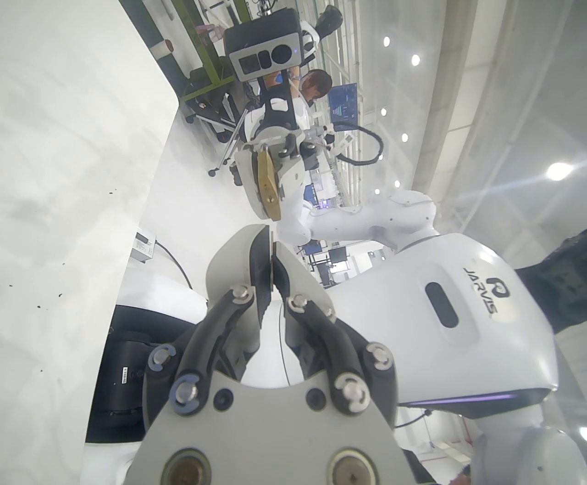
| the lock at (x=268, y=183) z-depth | 15.6 cm |
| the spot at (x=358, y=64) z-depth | 450.4 cm |
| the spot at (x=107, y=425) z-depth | 48.6 cm |
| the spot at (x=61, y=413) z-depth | 17.1 cm |
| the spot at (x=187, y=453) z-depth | 4.8 cm |
